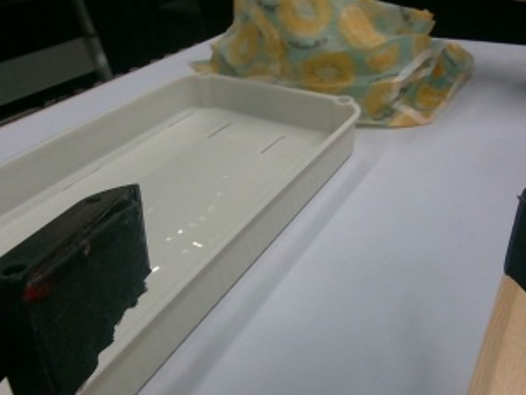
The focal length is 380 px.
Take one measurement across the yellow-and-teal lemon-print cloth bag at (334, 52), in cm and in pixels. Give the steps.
Physical span ≈ 26.0 cm
Edge pixels: (229, 27), (460, 83)
Span in the image = √((460 - 229)² + (83 - 27)²) = 238 px
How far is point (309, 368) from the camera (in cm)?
17.9
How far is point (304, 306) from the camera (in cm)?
20.8
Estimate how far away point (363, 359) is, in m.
0.182
